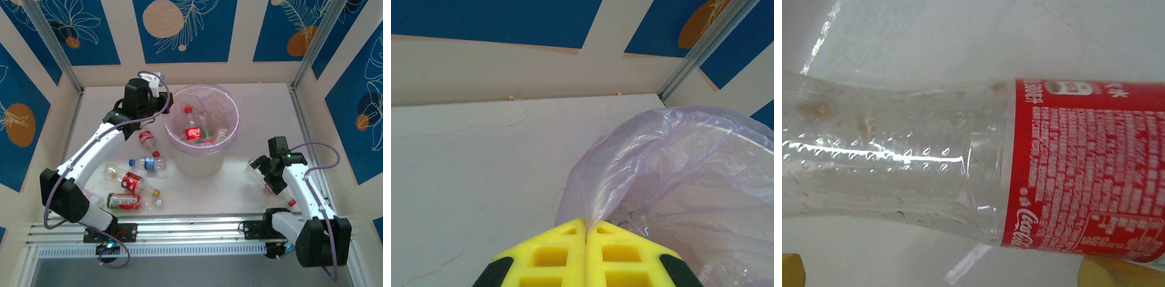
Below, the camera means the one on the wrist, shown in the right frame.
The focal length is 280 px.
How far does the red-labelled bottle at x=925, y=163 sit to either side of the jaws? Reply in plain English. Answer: The off-center distance of the red-labelled bottle at x=925, y=163 from the gripper centerline is 6 millimetres left.
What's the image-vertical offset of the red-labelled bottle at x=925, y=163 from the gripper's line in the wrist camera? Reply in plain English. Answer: In the gripper frame, the vertical correction needed to align with the red-labelled bottle at x=925, y=163 is 32 millimetres up.
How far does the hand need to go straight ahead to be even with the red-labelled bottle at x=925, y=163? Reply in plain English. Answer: For the fingertips to be even with the red-labelled bottle at x=925, y=163, the arm must advance 15 millimetres.
